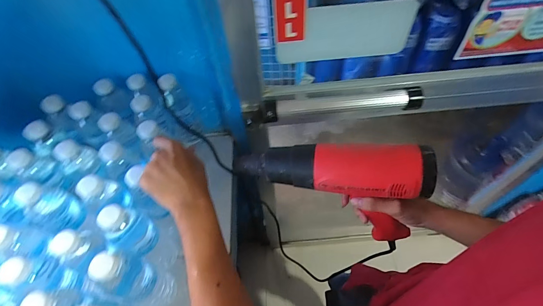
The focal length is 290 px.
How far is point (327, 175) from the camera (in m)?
0.402
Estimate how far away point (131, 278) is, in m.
0.420
